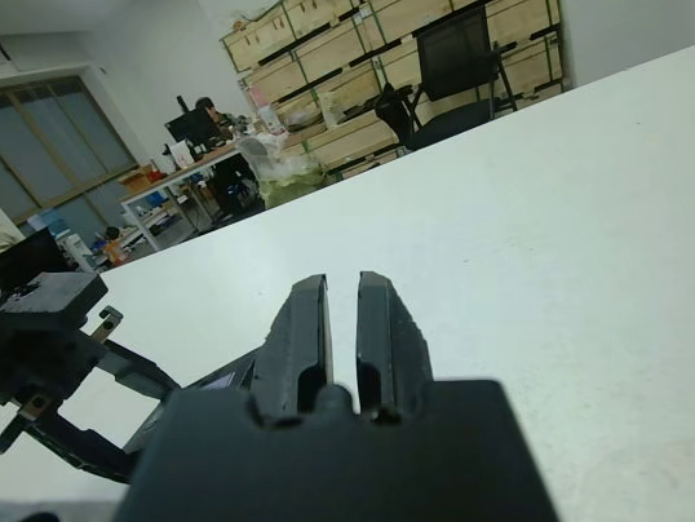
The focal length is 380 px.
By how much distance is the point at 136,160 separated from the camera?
4909 millimetres

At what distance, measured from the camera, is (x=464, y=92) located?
7.867 feet

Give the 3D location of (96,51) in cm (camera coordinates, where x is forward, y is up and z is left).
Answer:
(434.0, 227.3, 272.8)

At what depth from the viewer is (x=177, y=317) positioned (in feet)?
1.56

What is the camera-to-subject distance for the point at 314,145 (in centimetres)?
263.6

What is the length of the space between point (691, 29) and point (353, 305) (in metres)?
2.75

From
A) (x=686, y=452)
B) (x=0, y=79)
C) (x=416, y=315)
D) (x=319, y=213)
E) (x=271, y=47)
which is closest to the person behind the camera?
(x=686, y=452)

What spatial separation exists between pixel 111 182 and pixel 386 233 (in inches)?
199.42

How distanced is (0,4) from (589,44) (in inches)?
172.11

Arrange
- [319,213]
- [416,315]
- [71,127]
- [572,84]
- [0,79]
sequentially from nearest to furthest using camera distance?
[416,315], [319,213], [572,84], [0,79], [71,127]

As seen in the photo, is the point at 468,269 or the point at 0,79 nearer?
the point at 468,269

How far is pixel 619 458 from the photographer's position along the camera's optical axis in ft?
0.48

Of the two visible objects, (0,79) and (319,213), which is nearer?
(319,213)

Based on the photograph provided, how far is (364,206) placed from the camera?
541 mm

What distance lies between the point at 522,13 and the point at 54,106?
4588 mm

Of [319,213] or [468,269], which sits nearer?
[468,269]

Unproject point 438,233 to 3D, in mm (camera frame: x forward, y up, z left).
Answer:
(381, 27, -90)

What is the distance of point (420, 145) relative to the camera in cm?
219.6

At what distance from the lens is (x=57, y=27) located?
3928 millimetres

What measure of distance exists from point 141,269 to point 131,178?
11.106 feet

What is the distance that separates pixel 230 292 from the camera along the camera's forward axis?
1.558 feet

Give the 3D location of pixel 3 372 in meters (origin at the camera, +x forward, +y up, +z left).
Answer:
(0.204, -0.062, 0.191)

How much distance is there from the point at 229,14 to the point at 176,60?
1.67 metres
